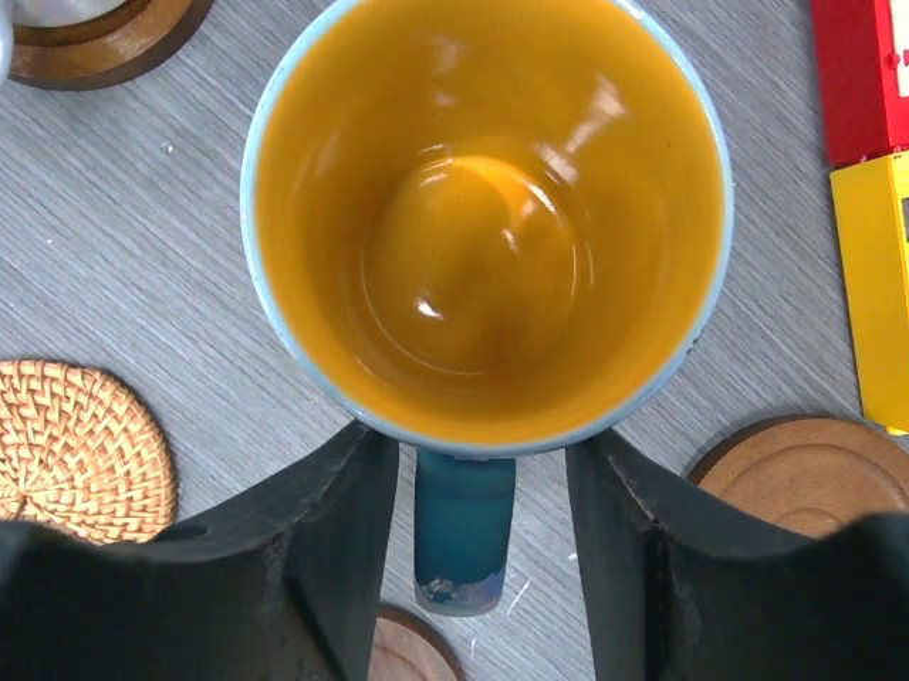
With 6 cm more along my pointing direction, would I still be short of the cup at (489, 197)?
A: Yes B: No
Answer: B: No
Estimate the distance between the fingertips and the woven coaster at (29, 439).
A: 16.9 cm B: 8.1 cm
Answer: A: 16.9 cm
